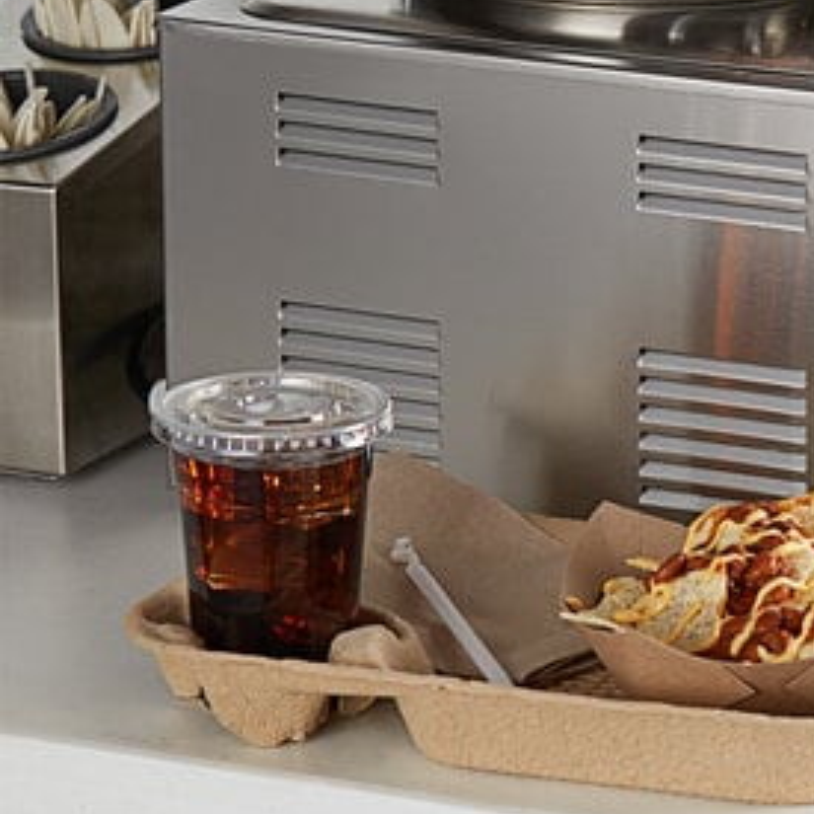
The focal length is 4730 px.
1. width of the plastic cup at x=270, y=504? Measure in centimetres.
The plastic cup at x=270, y=504: about 7.7 cm.
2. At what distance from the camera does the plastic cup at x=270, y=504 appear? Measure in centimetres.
It's about 191.4 cm away.
